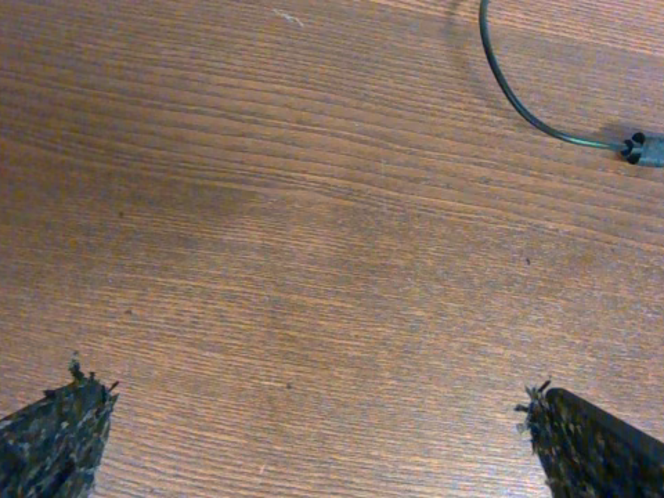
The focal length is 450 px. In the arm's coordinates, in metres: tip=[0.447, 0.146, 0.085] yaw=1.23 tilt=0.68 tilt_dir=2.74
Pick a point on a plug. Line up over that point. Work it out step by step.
Plug: pixel (657, 151)
Going straight down, the gripper lands at: (317, 380)
Error right in the image ~ 0.158 m
Error up in the image ~ 0.105 m
Image right, in the arm's axes = (cos(yaw), sin(yaw)) = (cos(1.23), sin(1.23)) = (0.334, 0.942)
Image up, in the arm's axes = (-sin(yaw), cos(yaw)) = (-0.942, 0.334)
Move = error right * image right + error up * image up = 0.158 * (0.334, 0.942) + 0.105 * (-0.942, 0.334) = (-0.046, 0.184) m
Goal = tip + move = (0.447, 0.146) + (-0.046, 0.184) = (0.401, 0.330) m
Length of the move = sqrt((-0.046)**2 + 0.184**2) = 0.190 m
Lined up before the move (within 0.02 m)? 0.190 >= 0.02, so no
